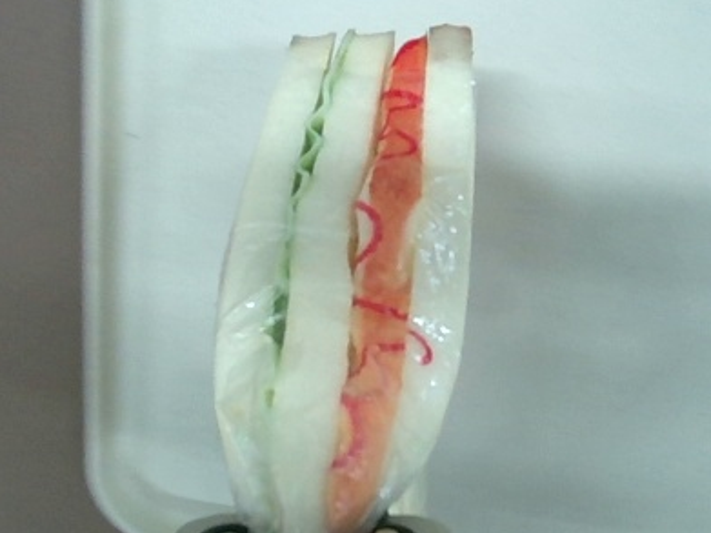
From the camera, how far is the spot at pixel <684, 37>? Roughly is fine. Answer: 212 mm
From the camera's point of view, is the wrapped sandwich @ <351, 302> more than 65 mm away? (Y/N) Answer: Y
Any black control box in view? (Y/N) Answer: N
